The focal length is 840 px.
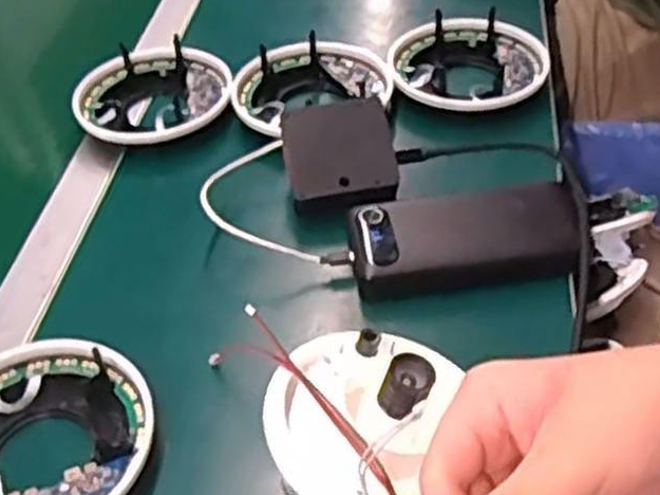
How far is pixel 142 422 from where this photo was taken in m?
0.472

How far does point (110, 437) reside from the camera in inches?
18.26

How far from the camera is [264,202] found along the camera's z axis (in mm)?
654

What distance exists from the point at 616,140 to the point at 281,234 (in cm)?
45.0

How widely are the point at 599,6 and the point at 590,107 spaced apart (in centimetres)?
12.3

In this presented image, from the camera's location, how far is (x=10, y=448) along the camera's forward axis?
465 millimetres

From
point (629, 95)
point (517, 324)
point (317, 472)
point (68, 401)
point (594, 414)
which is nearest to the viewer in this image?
point (594, 414)

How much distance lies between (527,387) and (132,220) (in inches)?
14.72

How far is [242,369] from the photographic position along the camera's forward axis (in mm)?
525

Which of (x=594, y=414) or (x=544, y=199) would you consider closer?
(x=594, y=414)

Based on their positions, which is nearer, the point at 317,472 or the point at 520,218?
the point at 317,472

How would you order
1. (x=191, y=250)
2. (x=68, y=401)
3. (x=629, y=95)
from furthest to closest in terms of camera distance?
(x=629, y=95), (x=191, y=250), (x=68, y=401)

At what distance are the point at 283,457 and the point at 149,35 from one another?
73.3cm

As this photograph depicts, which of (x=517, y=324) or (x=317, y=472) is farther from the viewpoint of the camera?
(x=517, y=324)

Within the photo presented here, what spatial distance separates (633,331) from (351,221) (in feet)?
1.393

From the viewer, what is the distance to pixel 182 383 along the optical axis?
50.6 cm

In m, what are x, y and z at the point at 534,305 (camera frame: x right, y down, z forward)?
(0.133, 0.037, 0.544)

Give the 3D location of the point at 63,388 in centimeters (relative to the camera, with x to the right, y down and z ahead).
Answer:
(-16.0, 8.5, 50.0)

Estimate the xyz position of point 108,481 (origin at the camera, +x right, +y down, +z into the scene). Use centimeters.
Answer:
(-11.9, 12.5, 44.5)

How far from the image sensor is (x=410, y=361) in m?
0.410

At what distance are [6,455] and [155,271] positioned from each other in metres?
0.172

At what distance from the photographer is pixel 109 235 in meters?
0.614

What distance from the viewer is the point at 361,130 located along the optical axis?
23.47 inches
